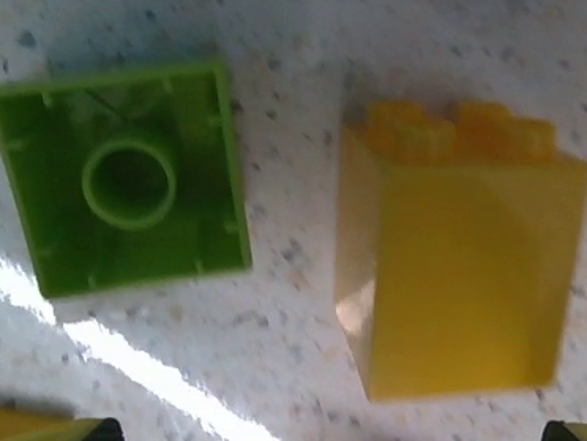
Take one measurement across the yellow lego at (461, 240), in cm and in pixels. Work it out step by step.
Real span: about 5.0 cm
Endpoints: (457, 392), (466, 103)
Span in the image = sqrt((466 - 457)^2 + (392 - 103)^2) = 289 px
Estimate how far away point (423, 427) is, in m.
0.139
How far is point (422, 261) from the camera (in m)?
0.091
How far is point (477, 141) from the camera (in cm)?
10.1
